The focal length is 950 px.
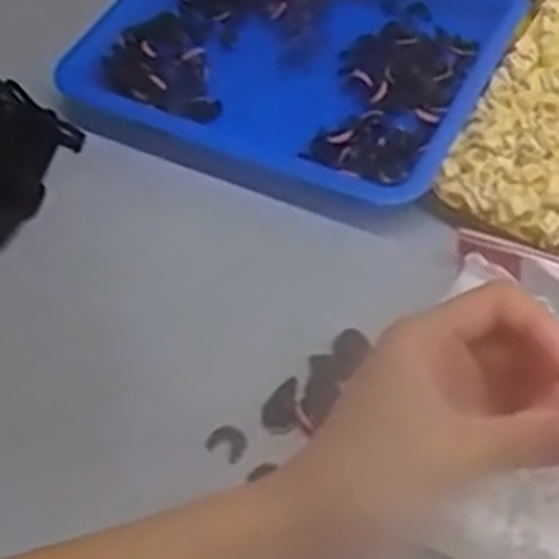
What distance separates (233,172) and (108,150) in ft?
0.26

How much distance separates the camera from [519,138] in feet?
1.52

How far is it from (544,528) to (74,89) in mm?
321

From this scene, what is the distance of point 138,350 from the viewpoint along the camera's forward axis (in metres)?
0.46

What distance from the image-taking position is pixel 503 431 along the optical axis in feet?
1.02

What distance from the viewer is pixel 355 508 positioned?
331 millimetres

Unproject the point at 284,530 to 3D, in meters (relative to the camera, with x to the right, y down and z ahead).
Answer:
(0.003, 0.084, 0.336)

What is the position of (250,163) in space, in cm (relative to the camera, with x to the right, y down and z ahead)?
(-1.4, -5.8, 46.9)

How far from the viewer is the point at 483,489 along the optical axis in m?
0.38

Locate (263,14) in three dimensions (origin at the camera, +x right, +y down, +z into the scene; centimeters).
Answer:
(-1.0, -15.4, 54.5)

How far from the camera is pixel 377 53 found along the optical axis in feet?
1.67

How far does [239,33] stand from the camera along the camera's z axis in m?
0.54

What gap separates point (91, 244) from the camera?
49.2 cm

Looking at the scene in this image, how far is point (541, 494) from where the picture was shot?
1.254 feet

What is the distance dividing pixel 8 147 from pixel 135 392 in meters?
0.14

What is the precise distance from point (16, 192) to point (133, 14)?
0.13 m
